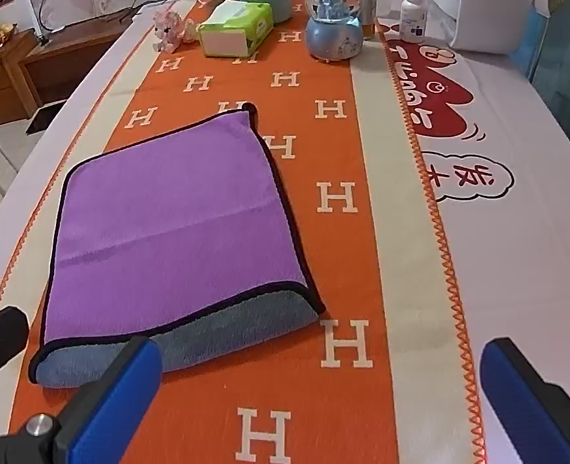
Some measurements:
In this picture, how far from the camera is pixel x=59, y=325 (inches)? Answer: ~14.5 in.
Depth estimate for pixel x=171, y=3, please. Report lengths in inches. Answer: ~37.8 in.
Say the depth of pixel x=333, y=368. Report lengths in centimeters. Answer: ~32.6 cm.
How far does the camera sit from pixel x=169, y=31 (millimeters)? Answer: ~711 mm.
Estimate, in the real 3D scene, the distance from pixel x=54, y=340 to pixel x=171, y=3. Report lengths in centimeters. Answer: ~98.1 cm.
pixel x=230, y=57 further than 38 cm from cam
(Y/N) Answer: Y.
